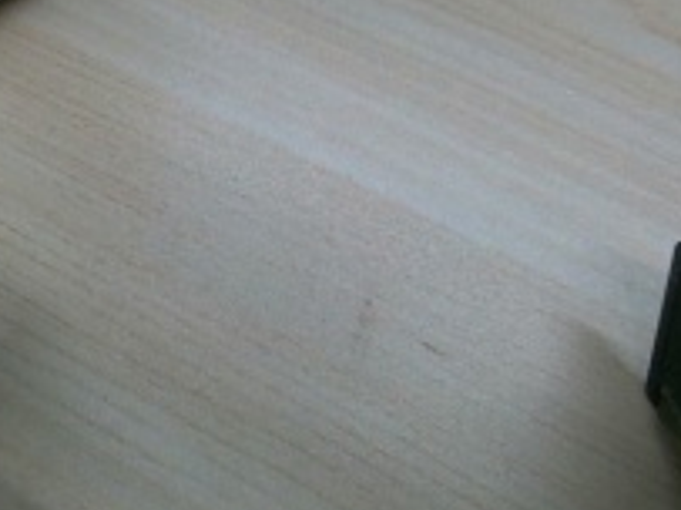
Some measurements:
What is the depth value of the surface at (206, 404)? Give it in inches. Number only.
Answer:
3.9
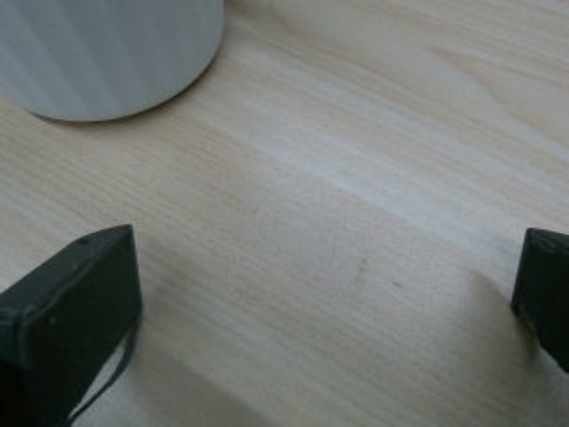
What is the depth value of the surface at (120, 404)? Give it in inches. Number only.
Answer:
3.5
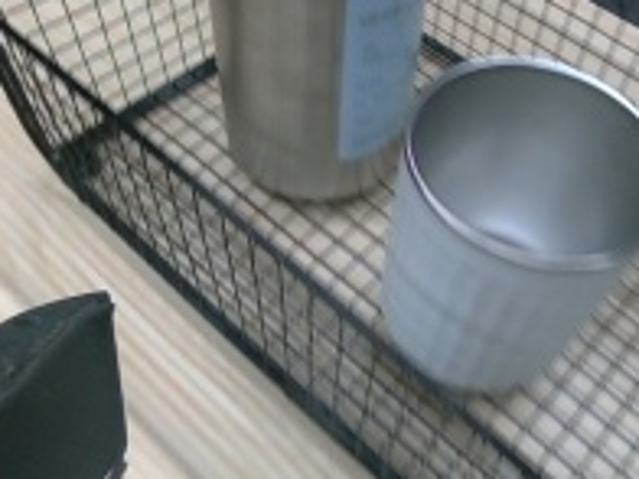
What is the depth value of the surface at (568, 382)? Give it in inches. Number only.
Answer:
11.4
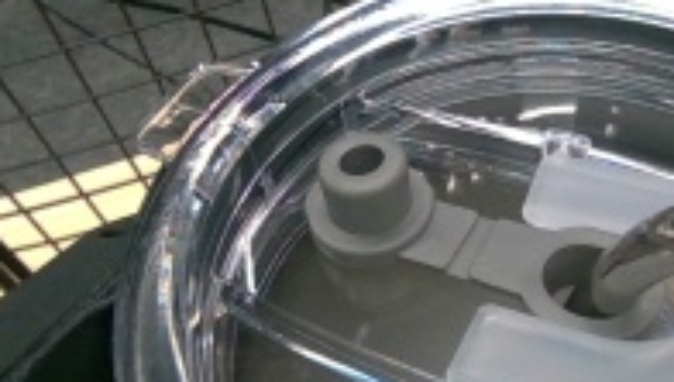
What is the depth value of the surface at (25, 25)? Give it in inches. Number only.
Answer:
56.5
